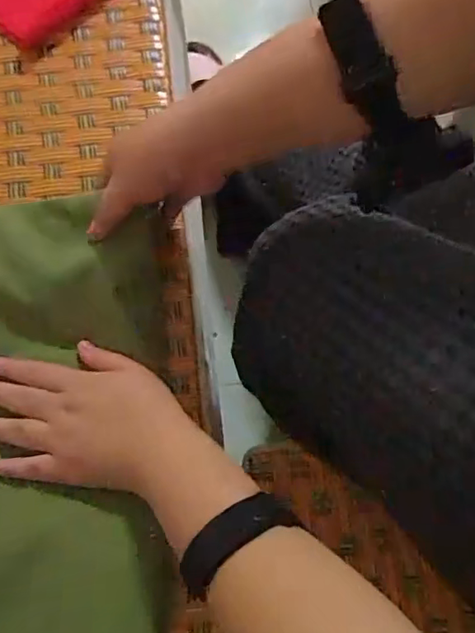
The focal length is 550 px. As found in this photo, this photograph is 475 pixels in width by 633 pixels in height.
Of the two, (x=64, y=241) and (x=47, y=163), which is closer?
(x=64, y=241)

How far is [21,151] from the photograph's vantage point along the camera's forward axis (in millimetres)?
483

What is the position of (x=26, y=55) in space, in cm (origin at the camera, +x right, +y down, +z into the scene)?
(-19.2, -23.5, 50.6)

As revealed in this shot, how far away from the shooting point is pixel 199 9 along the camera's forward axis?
1.20 m

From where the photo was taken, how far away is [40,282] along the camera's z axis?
0.41 metres

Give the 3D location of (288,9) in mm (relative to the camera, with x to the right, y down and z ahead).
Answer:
(103, -642, 1219)

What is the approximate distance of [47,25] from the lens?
20.42 inches

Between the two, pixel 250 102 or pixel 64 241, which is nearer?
pixel 250 102

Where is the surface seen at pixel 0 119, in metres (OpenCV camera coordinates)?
(-0.211, -0.174, 0.490)

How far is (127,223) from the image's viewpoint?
408 mm

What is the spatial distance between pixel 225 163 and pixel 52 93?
23.4cm

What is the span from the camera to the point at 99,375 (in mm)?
397

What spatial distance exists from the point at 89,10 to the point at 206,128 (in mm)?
271

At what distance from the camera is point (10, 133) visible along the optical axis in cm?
48.6

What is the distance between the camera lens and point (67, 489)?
0.38m

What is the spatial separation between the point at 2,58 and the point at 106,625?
0.48m

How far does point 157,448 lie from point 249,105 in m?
0.22

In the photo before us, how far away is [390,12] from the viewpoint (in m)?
0.32

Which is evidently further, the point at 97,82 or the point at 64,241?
the point at 97,82

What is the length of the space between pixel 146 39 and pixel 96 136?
109 millimetres

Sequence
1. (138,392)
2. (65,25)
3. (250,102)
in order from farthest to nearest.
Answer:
(65,25), (138,392), (250,102)

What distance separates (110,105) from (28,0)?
131 millimetres

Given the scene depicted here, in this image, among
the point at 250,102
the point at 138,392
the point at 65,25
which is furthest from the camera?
the point at 65,25
